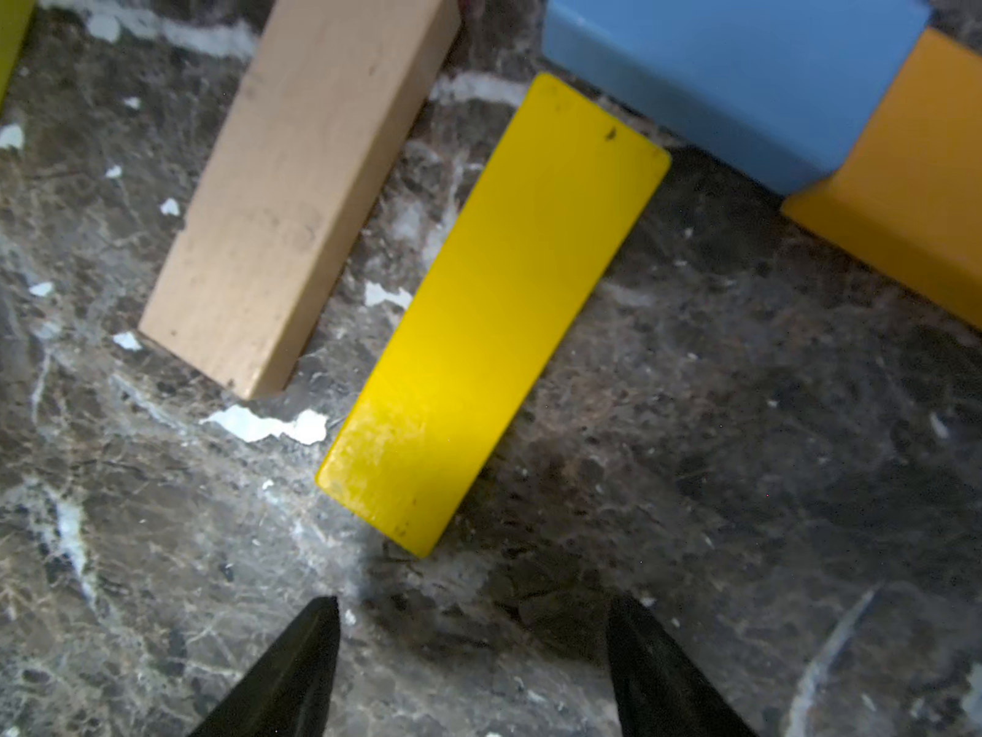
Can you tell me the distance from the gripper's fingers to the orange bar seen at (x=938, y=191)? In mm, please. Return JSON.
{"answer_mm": 118}
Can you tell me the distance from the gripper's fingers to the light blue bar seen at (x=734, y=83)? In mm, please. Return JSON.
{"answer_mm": 112}
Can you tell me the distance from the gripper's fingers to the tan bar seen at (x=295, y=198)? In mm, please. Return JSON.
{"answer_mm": 93}
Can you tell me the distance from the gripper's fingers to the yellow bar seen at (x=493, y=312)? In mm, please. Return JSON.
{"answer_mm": 64}
